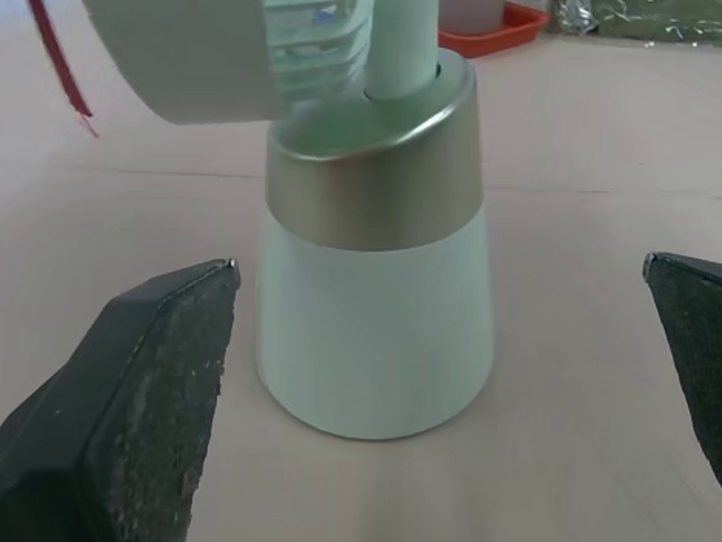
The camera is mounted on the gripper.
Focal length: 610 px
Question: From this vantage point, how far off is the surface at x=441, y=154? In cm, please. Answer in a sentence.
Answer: From where the picture was taken, the surface at x=441, y=154 is about 15.0 centimetres away.

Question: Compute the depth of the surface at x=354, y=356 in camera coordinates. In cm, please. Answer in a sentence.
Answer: Measured from the camera, the surface at x=354, y=356 is 17.7 centimetres away.

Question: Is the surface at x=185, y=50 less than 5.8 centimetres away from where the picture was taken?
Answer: No

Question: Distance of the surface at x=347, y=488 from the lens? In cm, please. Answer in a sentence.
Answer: The distance from the camera to the surface at x=347, y=488 is 18.2 centimetres.

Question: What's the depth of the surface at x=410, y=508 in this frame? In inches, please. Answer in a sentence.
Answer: From the viewpoint of this photo, the surface at x=410, y=508 is 6.9 inches away.

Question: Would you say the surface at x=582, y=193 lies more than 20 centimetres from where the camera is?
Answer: Yes

